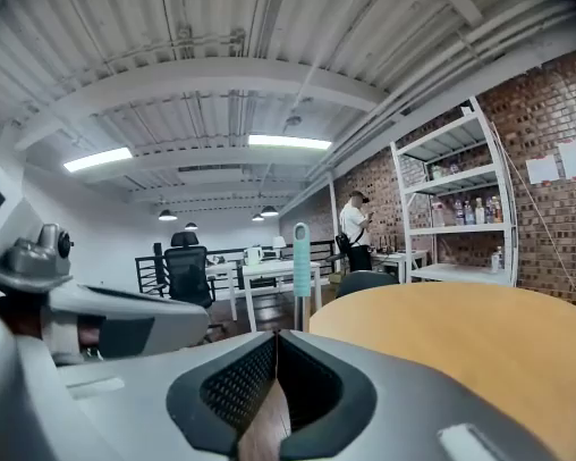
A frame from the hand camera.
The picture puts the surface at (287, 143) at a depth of 7.8 feet.
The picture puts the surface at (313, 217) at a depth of 16.9 feet.
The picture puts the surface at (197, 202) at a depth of 16.4 feet.
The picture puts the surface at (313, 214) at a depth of 16.9 feet.
